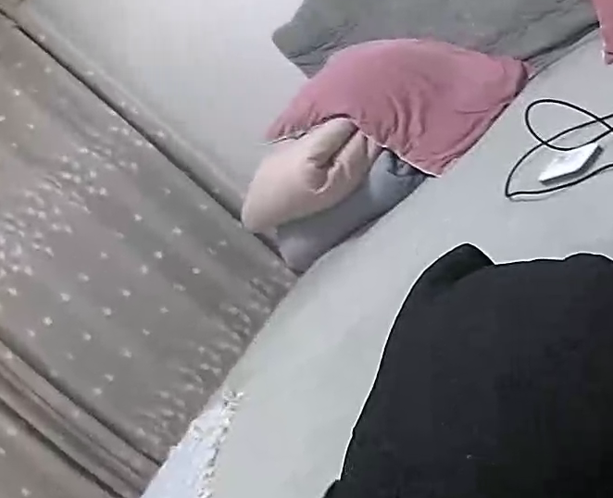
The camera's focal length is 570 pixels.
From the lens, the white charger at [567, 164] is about 0.7 metres away.
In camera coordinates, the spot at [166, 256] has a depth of 2.5 metres.
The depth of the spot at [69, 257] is 2.3 metres.
